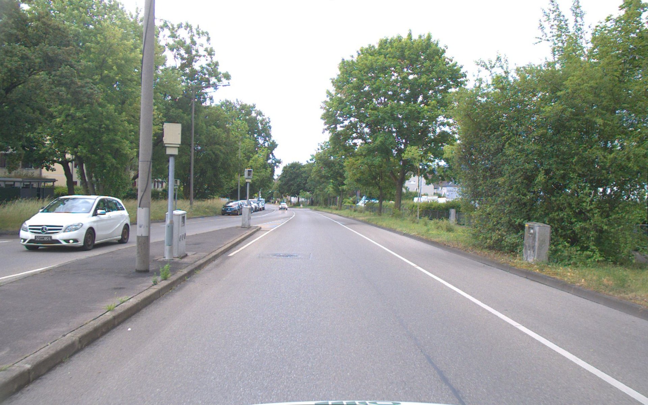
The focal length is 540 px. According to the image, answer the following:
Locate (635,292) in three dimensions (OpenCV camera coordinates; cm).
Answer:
(488, 141, 868)

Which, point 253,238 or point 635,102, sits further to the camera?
point 253,238

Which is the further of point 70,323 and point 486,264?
point 486,264

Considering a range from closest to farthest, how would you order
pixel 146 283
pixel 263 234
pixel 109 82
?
pixel 146 283
pixel 263 234
pixel 109 82

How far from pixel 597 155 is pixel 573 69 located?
3116 mm

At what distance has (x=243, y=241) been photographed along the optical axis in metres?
19.4

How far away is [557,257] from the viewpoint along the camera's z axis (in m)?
12.9

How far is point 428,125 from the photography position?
3929 centimetres

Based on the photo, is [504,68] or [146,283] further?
[504,68]

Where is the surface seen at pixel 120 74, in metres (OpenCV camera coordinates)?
(-13.28, -7.59, 34.71)

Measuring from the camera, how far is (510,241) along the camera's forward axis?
14.4 metres

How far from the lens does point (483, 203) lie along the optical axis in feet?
54.3

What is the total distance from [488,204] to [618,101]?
5.73 meters

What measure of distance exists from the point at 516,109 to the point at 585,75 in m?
1.82

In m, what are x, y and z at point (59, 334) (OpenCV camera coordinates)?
(-2.75, 1.31, 5.55)

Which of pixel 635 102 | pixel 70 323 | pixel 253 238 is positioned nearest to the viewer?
pixel 70 323

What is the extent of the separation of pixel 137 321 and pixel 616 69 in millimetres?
12329

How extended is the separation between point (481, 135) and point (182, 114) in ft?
123

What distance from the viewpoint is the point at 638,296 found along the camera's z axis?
27.5 ft

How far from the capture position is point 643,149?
13200mm

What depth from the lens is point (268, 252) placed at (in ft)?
50.6

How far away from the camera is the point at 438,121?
128 ft

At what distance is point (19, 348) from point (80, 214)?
1189 cm
